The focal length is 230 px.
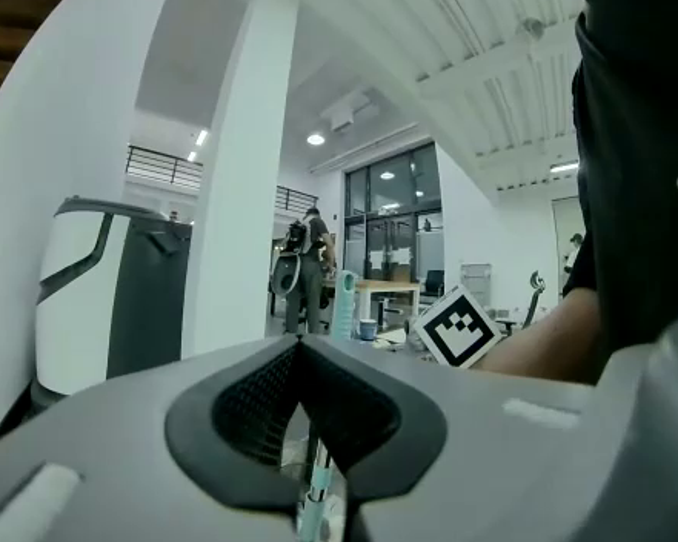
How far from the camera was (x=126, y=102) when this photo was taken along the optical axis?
4.646ft

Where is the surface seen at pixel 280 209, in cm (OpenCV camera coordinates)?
(-183.0, -193.4, 697.3)

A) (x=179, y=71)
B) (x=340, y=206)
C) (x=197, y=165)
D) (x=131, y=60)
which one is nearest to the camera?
(x=131, y=60)

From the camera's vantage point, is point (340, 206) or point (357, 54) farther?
point (340, 206)

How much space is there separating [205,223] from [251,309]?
0.274 metres

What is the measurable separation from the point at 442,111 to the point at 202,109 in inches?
226.56

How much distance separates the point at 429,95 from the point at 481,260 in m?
3.959

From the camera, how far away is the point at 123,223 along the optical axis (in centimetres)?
65.1

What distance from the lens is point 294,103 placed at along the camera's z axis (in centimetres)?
483.9

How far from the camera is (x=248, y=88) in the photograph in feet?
1.828

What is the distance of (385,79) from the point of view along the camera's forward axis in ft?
4.604

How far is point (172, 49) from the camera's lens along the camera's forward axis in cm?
238.9

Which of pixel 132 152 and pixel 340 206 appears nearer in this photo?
pixel 132 152

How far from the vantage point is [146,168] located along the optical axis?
4.351 meters

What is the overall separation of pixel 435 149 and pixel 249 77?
628.4cm

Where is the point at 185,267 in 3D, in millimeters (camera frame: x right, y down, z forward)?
(-641, 9, 850)

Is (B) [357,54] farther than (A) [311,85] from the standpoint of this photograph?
No

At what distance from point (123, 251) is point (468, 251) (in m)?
5.595

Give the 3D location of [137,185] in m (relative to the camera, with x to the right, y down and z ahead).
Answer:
(-5.004, -1.977, 4.160)

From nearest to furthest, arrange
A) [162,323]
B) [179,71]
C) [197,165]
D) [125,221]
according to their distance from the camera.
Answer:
1. [125,221]
2. [162,323]
3. [179,71]
4. [197,165]

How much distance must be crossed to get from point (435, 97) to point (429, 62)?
331mm

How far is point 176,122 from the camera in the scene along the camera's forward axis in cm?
446.8

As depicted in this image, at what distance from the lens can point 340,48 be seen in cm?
110.3
